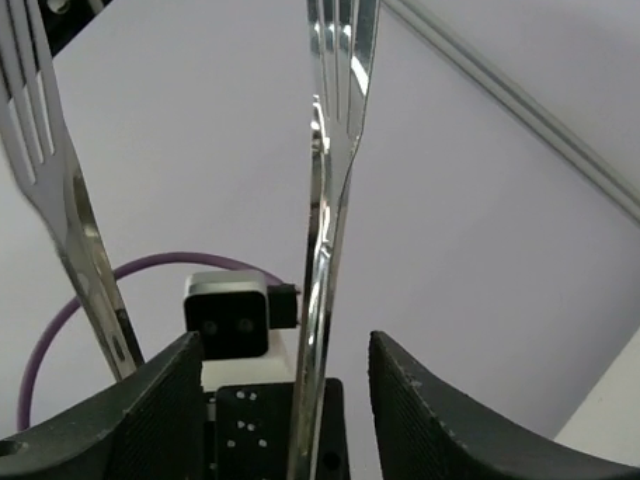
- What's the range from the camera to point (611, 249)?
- It's about 88.5 cm away.
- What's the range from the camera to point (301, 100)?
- It's about 86.3 cm away.
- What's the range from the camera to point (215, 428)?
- It's about 24.7 cm away.
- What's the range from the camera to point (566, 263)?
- It's about 87.4 cm away.
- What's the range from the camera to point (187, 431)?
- It's about 12.1 cm away.
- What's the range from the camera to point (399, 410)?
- It's about 10.8 cm away.
